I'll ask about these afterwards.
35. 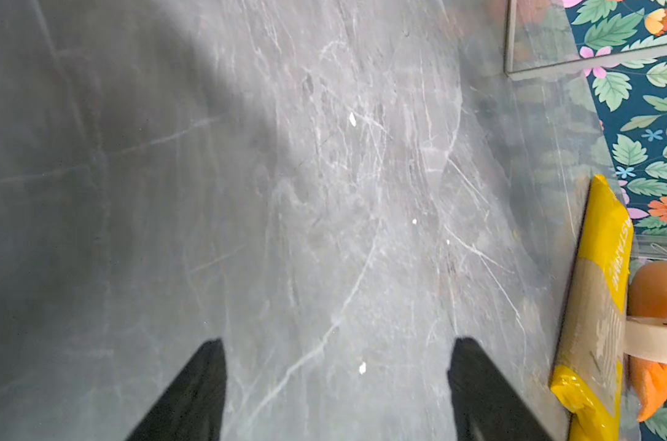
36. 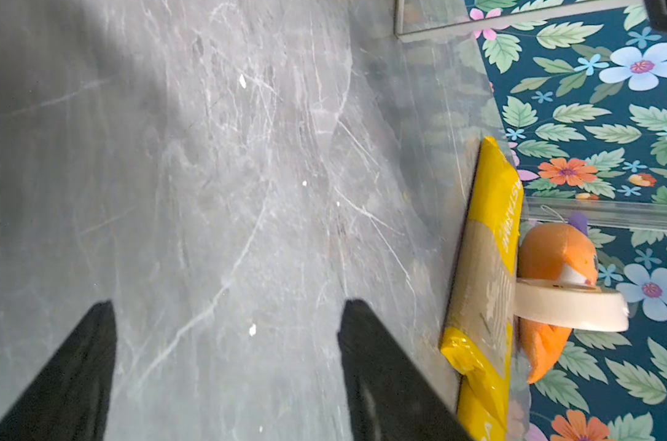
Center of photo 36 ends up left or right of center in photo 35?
right
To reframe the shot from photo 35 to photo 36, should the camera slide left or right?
right
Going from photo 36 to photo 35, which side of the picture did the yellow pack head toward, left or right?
right
